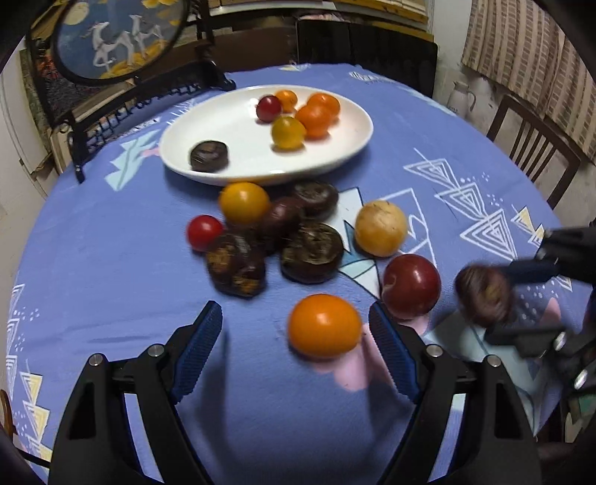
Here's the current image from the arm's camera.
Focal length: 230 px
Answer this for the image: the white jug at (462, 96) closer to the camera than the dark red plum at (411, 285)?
No
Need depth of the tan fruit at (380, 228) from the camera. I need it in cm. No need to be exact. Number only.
15
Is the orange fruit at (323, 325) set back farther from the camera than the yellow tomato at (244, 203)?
No
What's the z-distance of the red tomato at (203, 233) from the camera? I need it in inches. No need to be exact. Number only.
6
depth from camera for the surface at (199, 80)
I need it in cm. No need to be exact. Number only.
40
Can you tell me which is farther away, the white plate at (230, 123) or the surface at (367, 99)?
surface at (367, 99)
